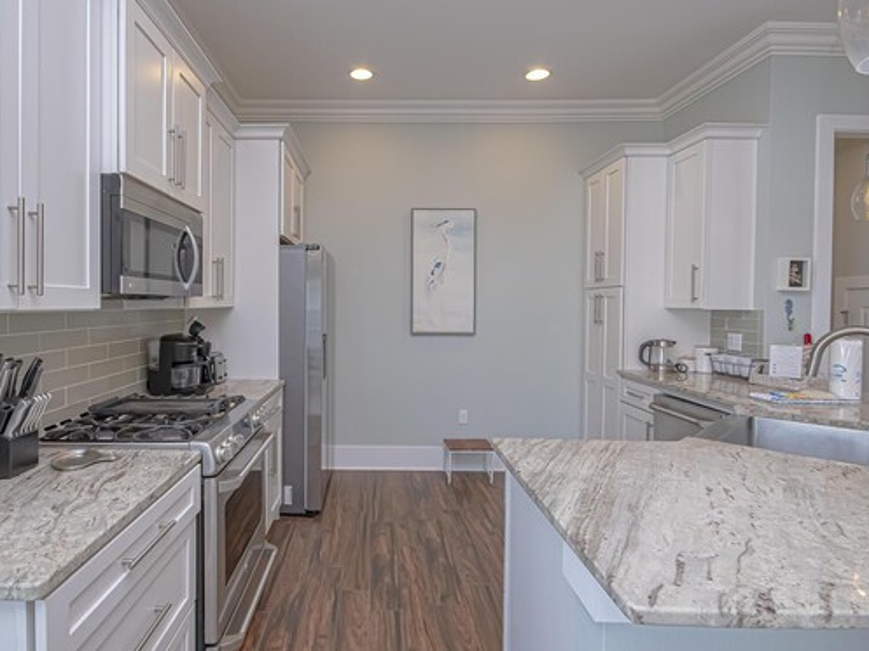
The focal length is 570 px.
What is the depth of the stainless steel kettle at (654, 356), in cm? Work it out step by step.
Opposite edges: (637, 354), (673, 354)
Real size ~ 23.9 cm
Size in pixels = 673 - 637 = 36 px
Depth = focal length * real size / size in pixels = 570 * 23.9 / 36 = 378.4 cm
